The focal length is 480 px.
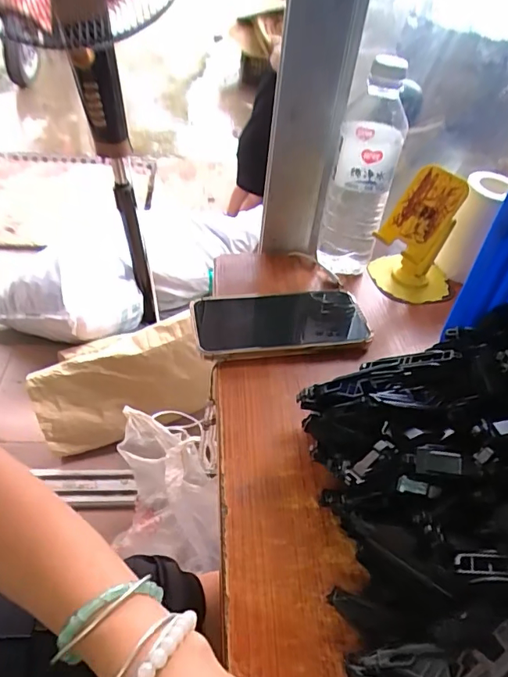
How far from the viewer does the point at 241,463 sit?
14.32 inches

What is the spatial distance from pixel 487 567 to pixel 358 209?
373 millimetres

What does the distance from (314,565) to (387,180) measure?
0.37 metres

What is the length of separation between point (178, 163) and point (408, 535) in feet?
6.51

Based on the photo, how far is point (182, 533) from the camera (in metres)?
0.74

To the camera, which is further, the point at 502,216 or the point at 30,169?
the point at 30,169

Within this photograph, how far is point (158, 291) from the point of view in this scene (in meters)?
1.32

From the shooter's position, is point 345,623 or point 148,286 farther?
point 148,286

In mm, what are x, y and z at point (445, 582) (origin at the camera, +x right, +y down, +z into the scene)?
(107, 137, 269)

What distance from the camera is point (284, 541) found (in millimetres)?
323

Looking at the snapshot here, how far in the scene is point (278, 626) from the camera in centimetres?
28.2

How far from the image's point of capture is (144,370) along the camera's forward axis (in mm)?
984

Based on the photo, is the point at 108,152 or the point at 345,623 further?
the point at 108,152

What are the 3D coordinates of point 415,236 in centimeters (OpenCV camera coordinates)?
(16.8, -10.6, 50.2)

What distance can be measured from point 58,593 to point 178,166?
76.72 inches

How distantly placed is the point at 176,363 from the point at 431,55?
689 mm

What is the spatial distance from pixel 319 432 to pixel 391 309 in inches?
12.08

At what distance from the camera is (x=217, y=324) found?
0.63 m

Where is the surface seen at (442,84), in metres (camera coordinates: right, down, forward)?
(0.209, -0.281, 0.532)

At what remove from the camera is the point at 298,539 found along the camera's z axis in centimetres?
32.4

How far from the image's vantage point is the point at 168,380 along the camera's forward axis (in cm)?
100.4

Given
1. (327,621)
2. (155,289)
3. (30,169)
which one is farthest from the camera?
(30,169)

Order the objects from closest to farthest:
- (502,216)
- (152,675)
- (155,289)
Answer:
(152,675), (502,216), (155,289)
